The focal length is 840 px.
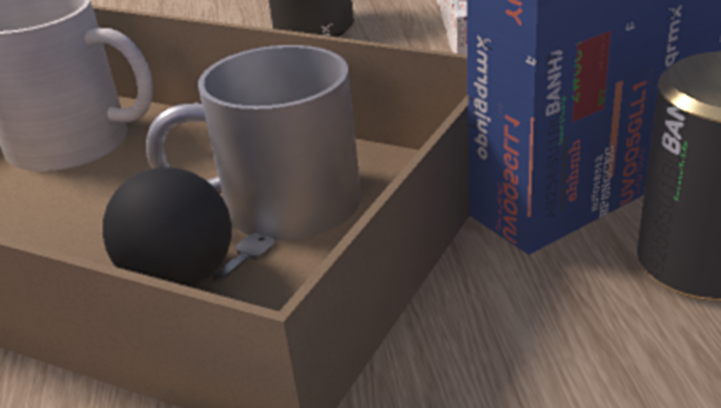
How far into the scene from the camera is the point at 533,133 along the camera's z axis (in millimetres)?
429

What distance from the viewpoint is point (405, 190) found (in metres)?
0.414

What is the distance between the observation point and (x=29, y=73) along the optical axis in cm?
55.9

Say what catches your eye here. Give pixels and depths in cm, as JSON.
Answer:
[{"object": "key", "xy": [246, 252], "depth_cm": 48.8}, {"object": "mug", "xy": [278, 146], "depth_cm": 46.7}]

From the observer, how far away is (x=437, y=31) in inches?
29.96

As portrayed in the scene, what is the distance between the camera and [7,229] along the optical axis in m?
0.538
